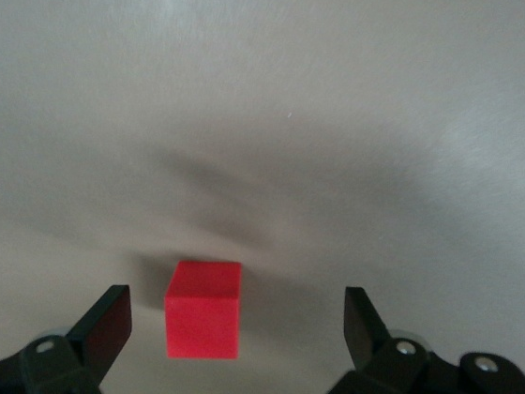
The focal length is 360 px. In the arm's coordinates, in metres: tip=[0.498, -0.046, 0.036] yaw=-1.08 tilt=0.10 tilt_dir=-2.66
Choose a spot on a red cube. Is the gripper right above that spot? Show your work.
Red cube: pixel (202, 310)
Spot straight below the gripper: (237, 310)
Offset right in the image ≈ -0.016 m
Offset up in the image ≈ 0.000 m
Image right, in the arm's axes = (cos(yaw), sin(yaw)) = (cos(-1.08), sin(-1.08)) = (0.471, -0.882)
Image up, in the arm's axes = (-sin(yaw), cos(yaw)) = (0.882, 0.471)
Move = offset right * image right + offset up * image up = -0.016 * (0.471, -0.882) + 0.000 * (0.882, 0.471) = (-0.008, 0.014) m
Target = tip + move = (0.498, -0.046) + (-0.008, 0.014) = (0.490, -0.032) m
Length of the move = sqrt((-0.008)^2 + 0.014^2) = 0.016 m
Lined up (within 0.02 m)? 0.016 < 0.02, so yes
